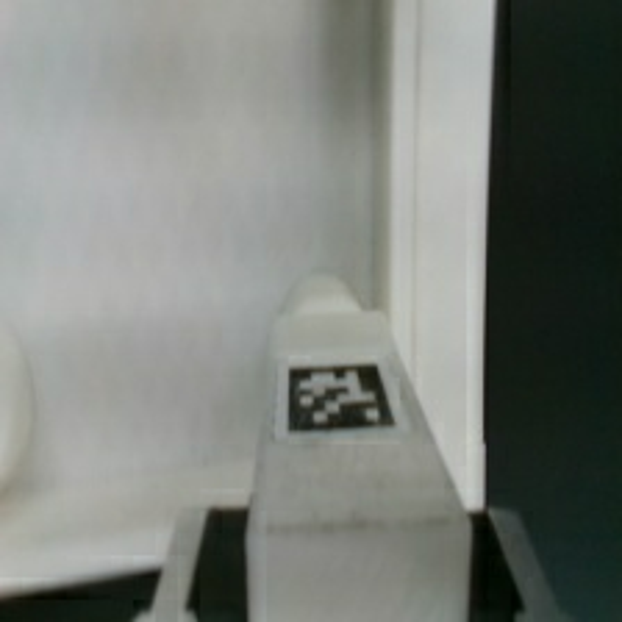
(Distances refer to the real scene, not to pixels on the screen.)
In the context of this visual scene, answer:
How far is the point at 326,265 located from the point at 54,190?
0.090 metres

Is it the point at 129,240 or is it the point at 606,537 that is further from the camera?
the point at 606,537

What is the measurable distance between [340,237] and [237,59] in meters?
0.047

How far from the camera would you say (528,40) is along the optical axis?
14.8cm

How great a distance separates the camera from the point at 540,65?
5.89 inches

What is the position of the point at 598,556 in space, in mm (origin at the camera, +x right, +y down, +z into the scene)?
(111, 55, 172)

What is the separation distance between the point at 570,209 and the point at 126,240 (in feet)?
0.505

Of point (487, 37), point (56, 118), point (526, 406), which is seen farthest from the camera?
point (526, 406)

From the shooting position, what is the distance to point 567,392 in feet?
0.538

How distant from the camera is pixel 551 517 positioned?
16.9cm

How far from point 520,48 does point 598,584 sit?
12.2cm

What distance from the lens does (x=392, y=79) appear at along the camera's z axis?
0.399 feet

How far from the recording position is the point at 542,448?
0.543 ft

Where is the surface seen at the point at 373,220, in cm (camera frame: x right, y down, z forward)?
(2.0, -1.7, 15.1)

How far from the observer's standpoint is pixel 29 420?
0.493 feet

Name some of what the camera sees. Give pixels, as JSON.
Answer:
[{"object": "held leg", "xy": [340, 417]}]

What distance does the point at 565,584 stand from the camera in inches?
6.79

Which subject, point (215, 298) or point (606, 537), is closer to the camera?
point (215, 298)
